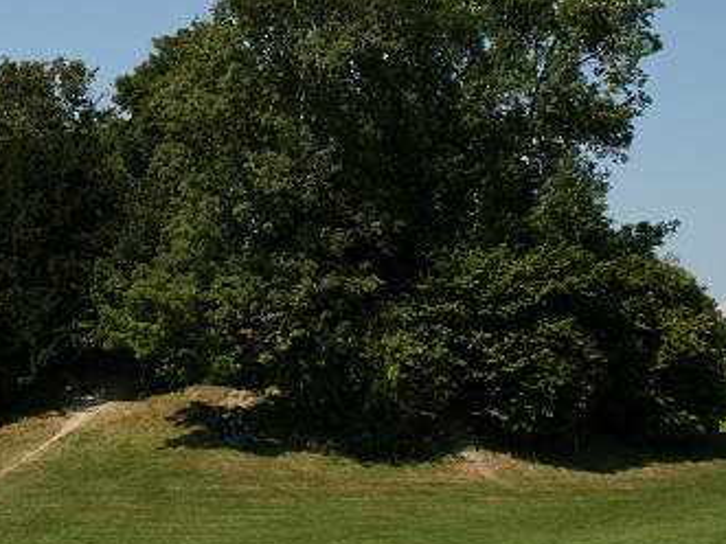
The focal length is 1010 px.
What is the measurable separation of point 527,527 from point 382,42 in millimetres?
16222

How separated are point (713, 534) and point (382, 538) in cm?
746

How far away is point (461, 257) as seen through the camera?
35.4 m

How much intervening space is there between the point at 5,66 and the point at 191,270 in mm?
24112

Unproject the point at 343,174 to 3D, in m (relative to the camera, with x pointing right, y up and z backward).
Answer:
(-0.70, 3.41, -35.24)

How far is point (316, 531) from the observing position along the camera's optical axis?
26.5 metres

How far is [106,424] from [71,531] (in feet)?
33.7

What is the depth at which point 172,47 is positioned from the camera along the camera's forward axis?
51.1m

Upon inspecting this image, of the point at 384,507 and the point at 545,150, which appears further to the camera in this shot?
the point at 545,150

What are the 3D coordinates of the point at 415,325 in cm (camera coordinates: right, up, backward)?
(173, -177, -3467)

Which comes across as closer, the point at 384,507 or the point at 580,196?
the point at 384,507

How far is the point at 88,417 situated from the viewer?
37.2 m

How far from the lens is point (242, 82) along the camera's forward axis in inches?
1328

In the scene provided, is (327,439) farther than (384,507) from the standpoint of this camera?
Yes

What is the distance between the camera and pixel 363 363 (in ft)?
111

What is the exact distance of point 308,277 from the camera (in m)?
33.1

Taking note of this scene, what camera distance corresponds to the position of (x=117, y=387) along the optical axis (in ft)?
134

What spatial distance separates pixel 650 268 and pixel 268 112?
623 inches

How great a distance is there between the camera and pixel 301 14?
3445 cm

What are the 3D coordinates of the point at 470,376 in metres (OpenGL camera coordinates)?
(3.52, -3.42, -34.65)

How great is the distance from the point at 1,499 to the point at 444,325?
15.2 metres
